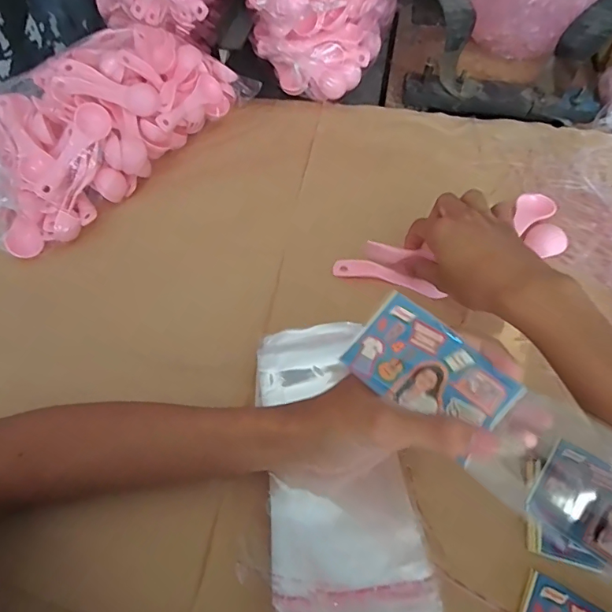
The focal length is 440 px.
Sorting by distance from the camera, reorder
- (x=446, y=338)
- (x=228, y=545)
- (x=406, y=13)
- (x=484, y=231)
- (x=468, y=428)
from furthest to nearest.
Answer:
(x=406, y=13) → (x=484, y=231) → (x=228, y=545) → (x=446, y=338) → (x=468, y=428)

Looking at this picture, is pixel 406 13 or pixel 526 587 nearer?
pixel 526 587

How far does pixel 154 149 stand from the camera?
48.7cm

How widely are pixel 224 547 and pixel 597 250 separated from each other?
1.381ft

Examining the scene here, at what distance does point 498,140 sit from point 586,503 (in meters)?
0.40

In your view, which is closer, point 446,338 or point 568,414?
point 446,338

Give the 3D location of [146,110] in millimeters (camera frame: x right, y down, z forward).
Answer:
(-181, -221, 477)

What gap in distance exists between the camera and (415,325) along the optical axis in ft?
0.94

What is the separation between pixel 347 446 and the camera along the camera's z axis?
272 millimetres

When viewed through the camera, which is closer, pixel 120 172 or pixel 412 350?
pixel 412 350

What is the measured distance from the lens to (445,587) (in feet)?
1.02

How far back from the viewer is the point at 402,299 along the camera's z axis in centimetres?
28.9

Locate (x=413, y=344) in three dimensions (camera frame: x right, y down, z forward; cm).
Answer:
(6.5, 2.3, 28.4)

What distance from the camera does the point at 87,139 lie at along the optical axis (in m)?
0.44

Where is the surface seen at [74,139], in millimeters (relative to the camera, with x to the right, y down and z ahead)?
(-241, -172, 433)

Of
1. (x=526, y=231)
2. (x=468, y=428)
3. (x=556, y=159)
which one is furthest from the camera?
(x=556, y=159)

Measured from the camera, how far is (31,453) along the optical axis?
290mm

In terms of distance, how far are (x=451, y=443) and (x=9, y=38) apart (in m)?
1.26

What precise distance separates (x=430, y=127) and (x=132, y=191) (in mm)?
376

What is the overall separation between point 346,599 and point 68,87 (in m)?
0.53

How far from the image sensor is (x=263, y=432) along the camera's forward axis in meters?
0.29

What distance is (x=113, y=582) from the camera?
32.7 centimetres

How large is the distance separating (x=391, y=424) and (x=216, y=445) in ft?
0.38
